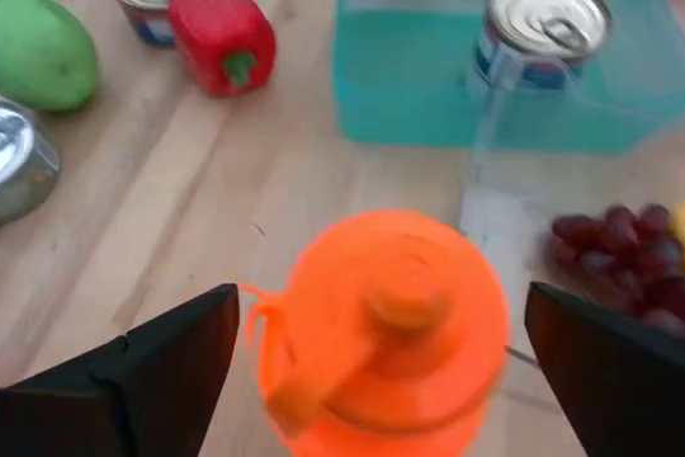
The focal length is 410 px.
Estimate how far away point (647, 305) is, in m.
0.24
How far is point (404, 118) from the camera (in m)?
0.30
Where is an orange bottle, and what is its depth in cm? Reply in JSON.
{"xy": [384, 337], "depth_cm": 8.3}
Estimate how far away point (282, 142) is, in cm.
32.6
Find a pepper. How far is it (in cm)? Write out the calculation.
Pixel: (225, 31)
Endpoints: (179, 48), (275, 48)
Span in pixels = 275 - 179 = 96 px
True span ≈ 7.4 cm
Depth = focal length × true span / span in pixels = 410 × 7.4 / 96 = 31.6 cm
